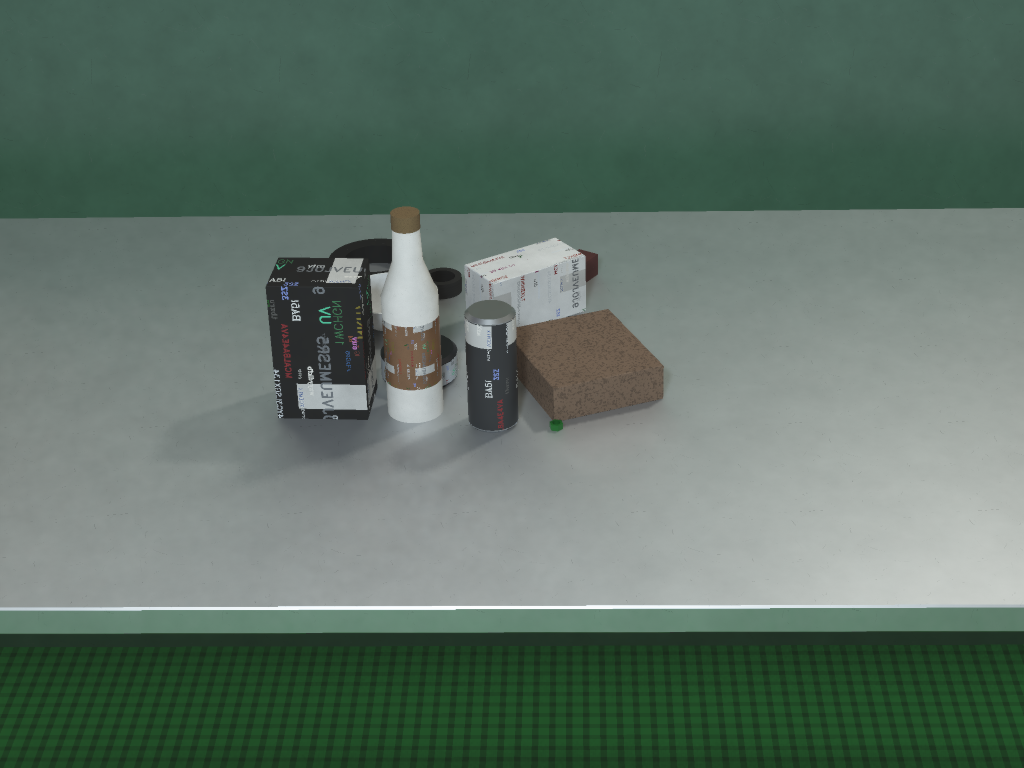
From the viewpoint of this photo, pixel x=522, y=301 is 2.19 m away.
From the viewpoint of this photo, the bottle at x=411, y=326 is 1.97 m away.
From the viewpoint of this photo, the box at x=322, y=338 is 1.99 m away.
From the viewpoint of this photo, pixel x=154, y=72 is 2.59 m away.
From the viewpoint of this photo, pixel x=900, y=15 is 2.52 m away.
